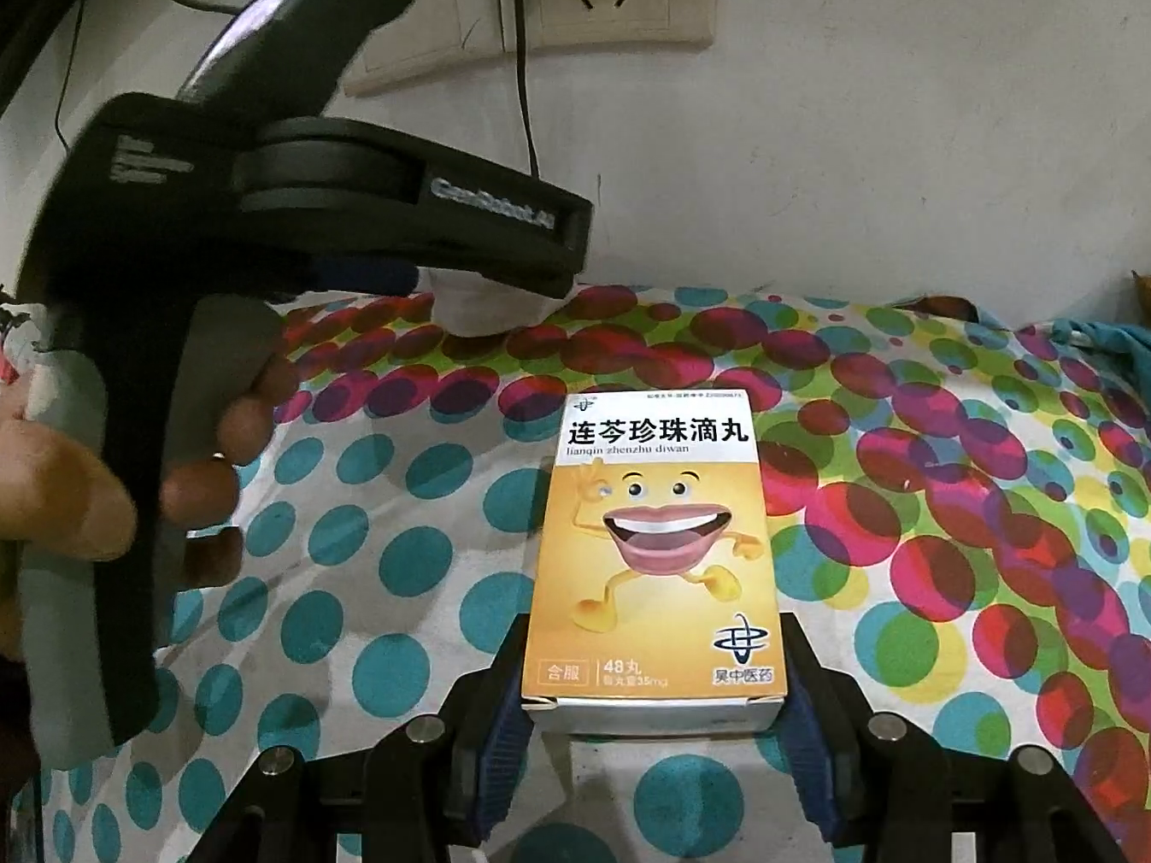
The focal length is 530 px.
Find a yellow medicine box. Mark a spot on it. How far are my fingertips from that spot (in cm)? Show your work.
Where the fingertips would meet: at (659, 637), depth ≈ 12.9 cm
Yellow medicine box: at (654, 631), depth ≈ 10.0 cm
Ahead = object depth - fingertip depth = 10.0 - 12.9 = -2.9 cm
Right of the fingertips ≈ -0.1 cm
Down from the fingertips ≈ -0.9 cm
Total distance = sqrt(ahead^2 + right^2 + down^2) = sqrt((-2.9)^2 + (-0.1)^2 + (-0.9)^2) = 3.0 cm
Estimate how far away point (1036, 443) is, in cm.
16.7
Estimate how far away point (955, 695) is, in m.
0.112
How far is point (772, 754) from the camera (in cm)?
10.8
